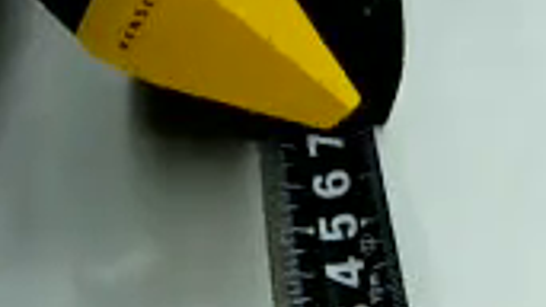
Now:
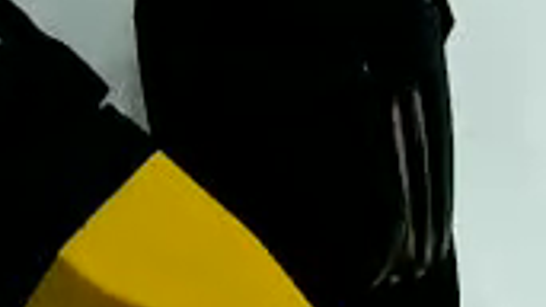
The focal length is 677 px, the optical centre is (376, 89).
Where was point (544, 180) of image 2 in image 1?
[492, 5]
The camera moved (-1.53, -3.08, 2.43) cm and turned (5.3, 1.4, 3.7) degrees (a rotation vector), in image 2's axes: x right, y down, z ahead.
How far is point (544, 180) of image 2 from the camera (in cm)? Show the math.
Match in image 1: (492, 5)
Lens distortion: small
Without the rotation = (492, 5) rotated by (-5.3, -1.4, -3.7) degrees = (471, 62)
Disparity in y = 62 − 180 = -118 px
Pixels from centre = 62 − 89 = -27 px
Depth = (focal length × move down − pixels from centre × move ahead) / disparity = (677 × (-3.08) − (-27) × 2.43) / (-118) = (-2085.16 − (-65.61)) / (-118) = -2019.55 / (-118) = 17.1 cm
